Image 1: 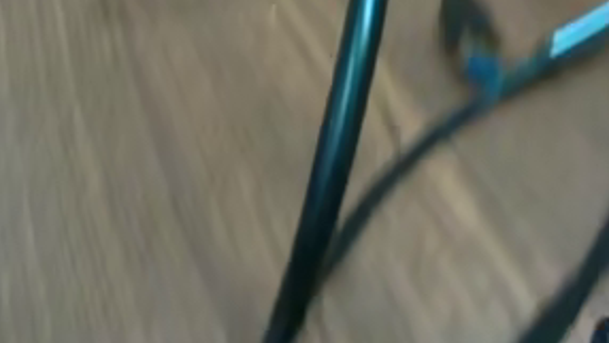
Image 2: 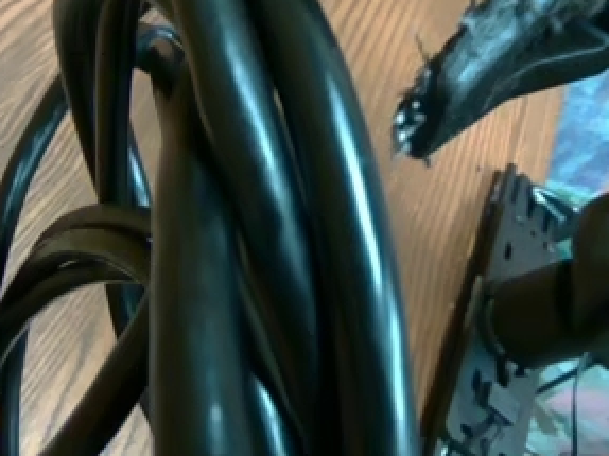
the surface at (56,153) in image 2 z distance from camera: 35.3cm.
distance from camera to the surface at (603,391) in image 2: 146.0cm.
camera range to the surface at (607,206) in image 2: 37.7cm.
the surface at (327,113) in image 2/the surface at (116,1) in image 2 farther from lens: The surface at (116,1) in image 2.
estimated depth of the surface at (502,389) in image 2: 43.3cm.
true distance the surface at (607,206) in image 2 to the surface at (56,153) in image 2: 29.5cm.
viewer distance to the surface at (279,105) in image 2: 6.9cm.
